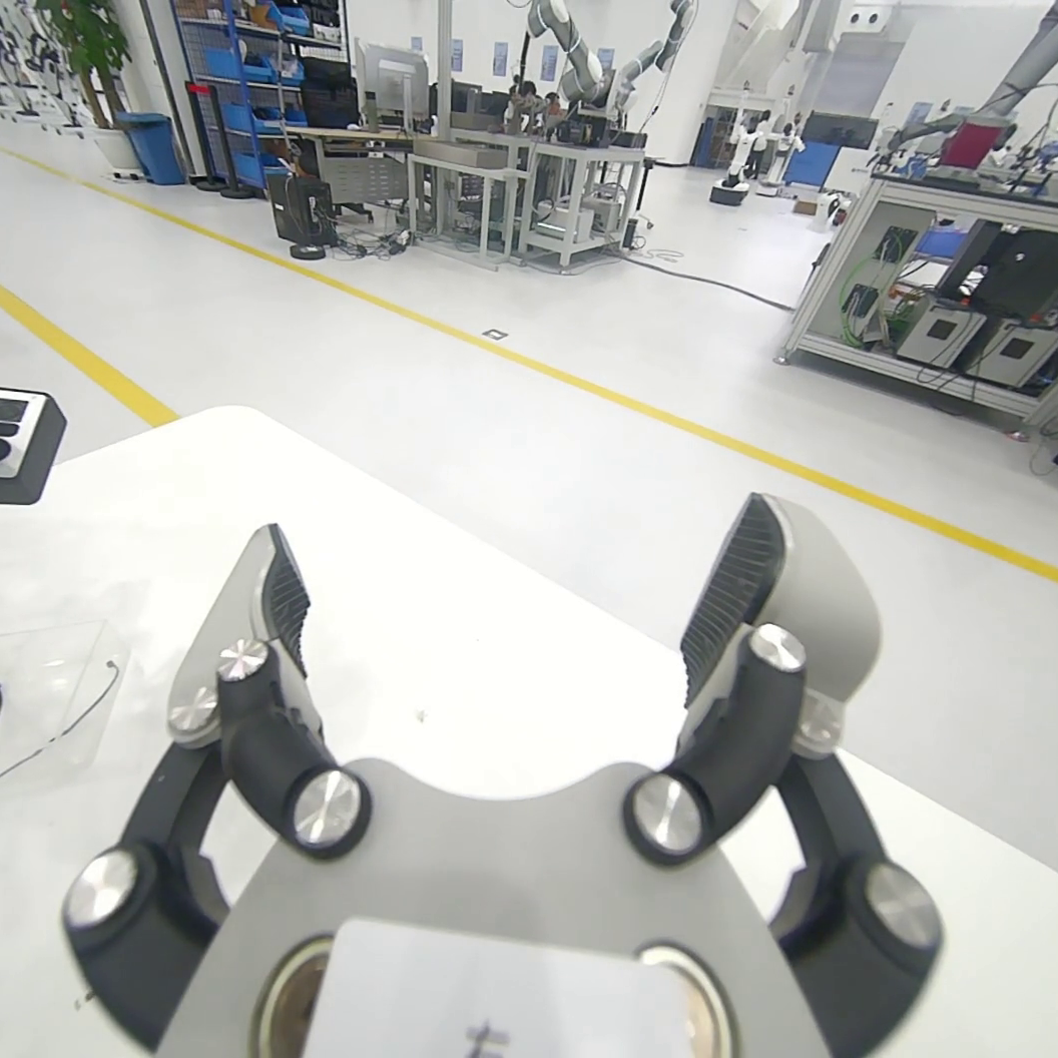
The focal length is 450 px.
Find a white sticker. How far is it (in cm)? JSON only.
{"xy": [403, 990], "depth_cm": 4.1}
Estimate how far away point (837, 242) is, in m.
2.309
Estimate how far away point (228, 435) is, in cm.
59.7
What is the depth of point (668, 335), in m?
2.832
